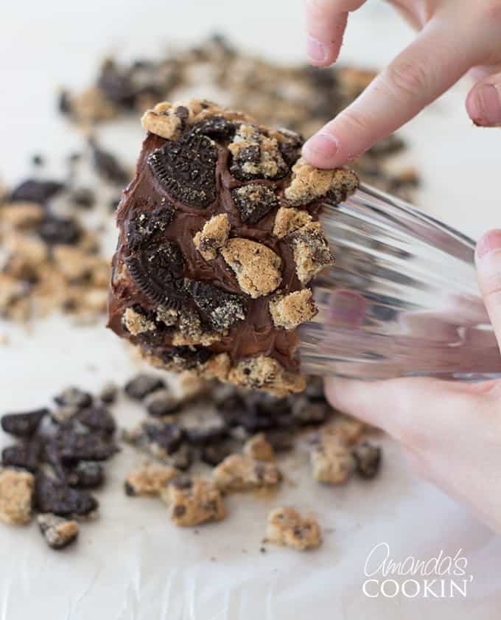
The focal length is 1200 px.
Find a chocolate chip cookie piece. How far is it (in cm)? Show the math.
Position in the image: (193, 501)
Edges: (160, 494), (225, 509)
Size in pixels = sqrt((225 - 160)**2 + (509 - 494)**2) = 67 px
Physical size ~ 2.5 cm
Distance from the camera = focal length * physical size / size in pixels = 1200 * 2.5 / 67 = 44.8 cm
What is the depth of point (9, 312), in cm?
52.1
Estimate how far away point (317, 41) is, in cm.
44.5
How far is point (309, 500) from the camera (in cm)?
46.1
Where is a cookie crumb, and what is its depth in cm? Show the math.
Position in the image: (319, 183)
Edges: (286, 188), (358, 182)
Size in pixels = sqrt((358 - 286)**2 + (188 - 182)**2) = 72 px
Physical size ~ 2.4 cm
Distance from the camera = focal length * physical size / size in pixels = 1200 * 2.4 / 72 = 40.0 cm
